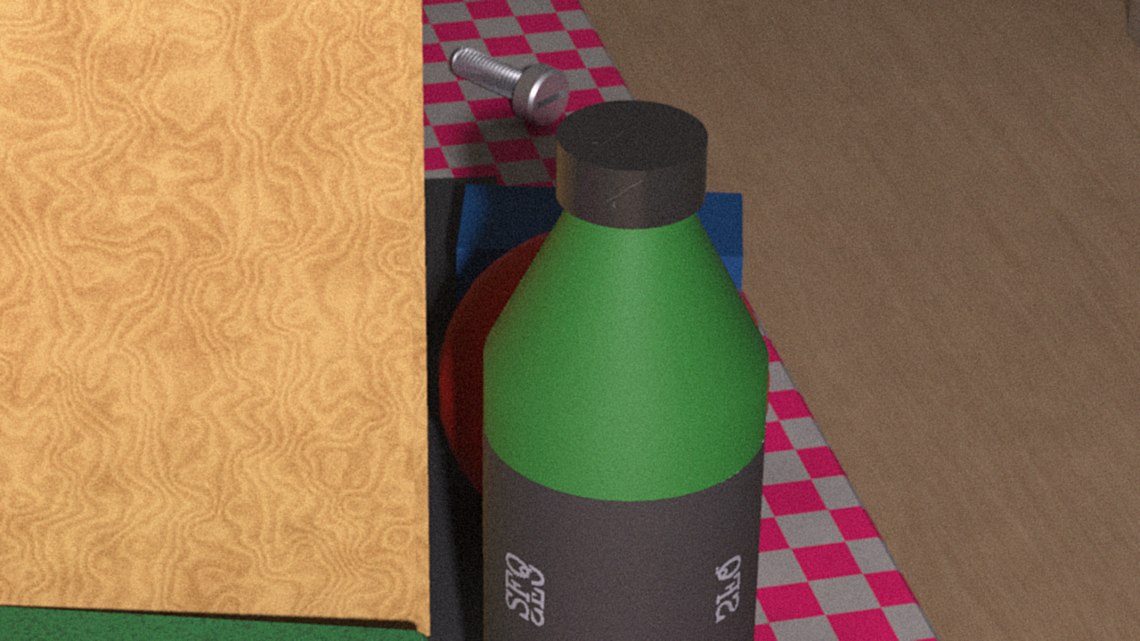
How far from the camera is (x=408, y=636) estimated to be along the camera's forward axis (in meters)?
0.71

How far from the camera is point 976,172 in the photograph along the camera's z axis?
2262 mm

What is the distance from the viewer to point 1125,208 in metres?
2.22

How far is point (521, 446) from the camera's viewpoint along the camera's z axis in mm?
629

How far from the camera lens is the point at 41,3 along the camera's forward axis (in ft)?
2.12

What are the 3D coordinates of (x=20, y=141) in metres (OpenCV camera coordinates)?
(-0.117, -0.038, 0.662)

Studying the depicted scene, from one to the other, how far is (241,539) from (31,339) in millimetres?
73

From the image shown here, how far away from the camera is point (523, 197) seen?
875 mm

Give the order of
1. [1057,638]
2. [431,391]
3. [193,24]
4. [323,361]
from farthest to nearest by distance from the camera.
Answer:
[1057,638] > [431,391] > [323,361] > [193,24]

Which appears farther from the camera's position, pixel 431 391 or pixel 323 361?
pixel 431 391

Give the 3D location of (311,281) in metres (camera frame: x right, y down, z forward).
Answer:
(-0.057, -0.009, 0.690)

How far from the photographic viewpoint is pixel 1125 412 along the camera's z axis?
198.9 centimetres

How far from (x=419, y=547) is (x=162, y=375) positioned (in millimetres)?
80

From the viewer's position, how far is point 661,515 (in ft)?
2.06

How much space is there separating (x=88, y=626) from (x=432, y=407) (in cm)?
15.4

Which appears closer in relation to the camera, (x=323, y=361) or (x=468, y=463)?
(x=323, y=361)

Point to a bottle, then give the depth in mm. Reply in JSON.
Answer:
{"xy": [624, 404], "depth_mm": 616}

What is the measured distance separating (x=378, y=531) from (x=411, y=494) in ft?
0.04
